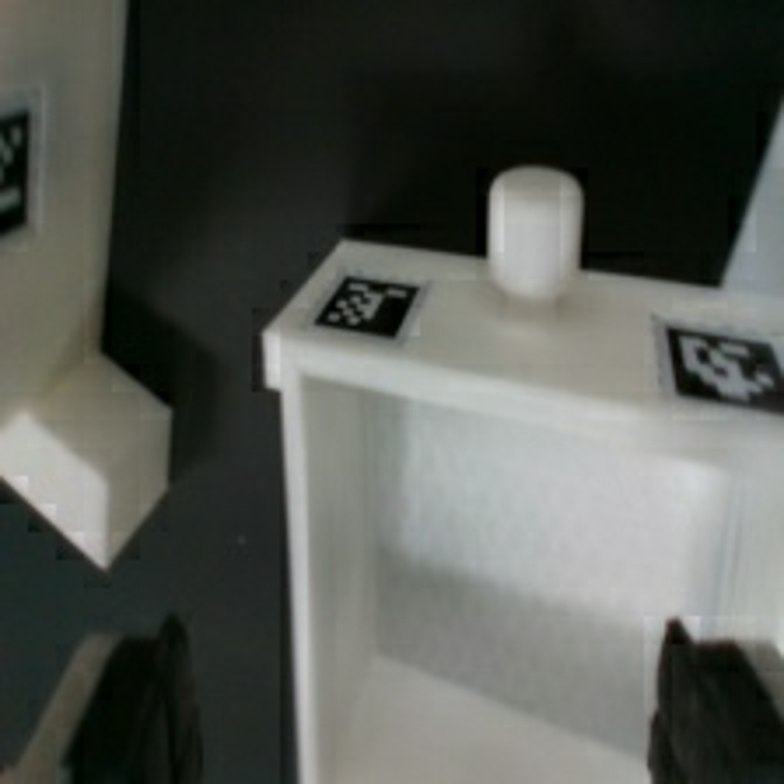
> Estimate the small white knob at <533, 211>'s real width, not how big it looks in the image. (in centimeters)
About 1.8 cm
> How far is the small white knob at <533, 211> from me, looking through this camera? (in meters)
About 0.113 m
